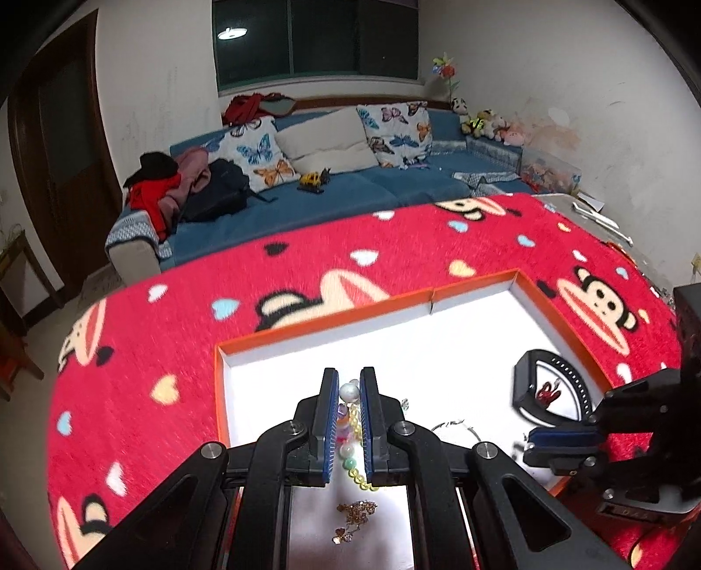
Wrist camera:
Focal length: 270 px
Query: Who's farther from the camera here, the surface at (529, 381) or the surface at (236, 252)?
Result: The surface at (236, 252) is more distant.
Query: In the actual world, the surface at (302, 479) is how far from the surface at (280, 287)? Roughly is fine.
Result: Close to 9 inches.
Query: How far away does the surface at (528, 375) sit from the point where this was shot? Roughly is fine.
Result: 7 inches or so.
